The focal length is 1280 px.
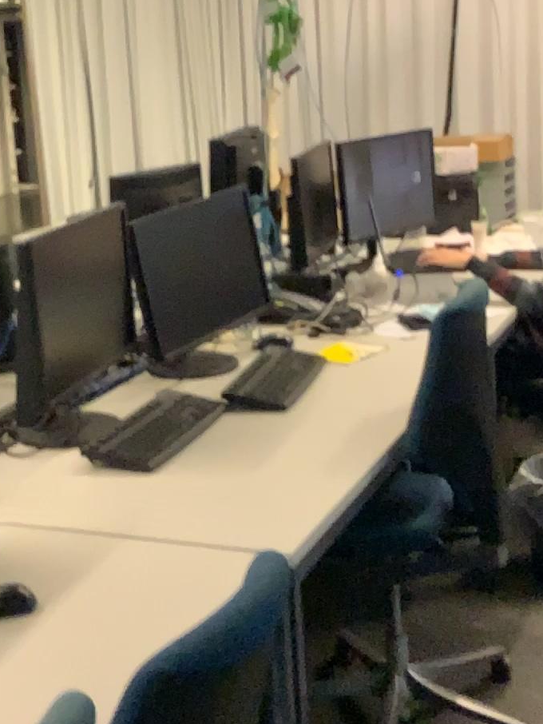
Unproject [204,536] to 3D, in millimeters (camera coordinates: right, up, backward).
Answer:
(-120, -306, -2274)

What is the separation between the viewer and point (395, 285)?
408 centimetres

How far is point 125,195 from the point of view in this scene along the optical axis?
133 inches

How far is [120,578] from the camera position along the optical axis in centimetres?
210

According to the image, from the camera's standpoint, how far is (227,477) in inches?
101

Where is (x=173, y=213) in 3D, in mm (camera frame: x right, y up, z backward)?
(-251, 384, -3285)

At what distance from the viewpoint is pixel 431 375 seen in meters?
2.69

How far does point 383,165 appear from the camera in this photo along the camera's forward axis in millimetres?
4653

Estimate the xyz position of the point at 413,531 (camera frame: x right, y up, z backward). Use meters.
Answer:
(0.31, -0.37, -2.86)

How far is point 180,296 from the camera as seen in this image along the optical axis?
10.8 feet

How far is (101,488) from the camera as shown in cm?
252

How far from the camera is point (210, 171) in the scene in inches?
182
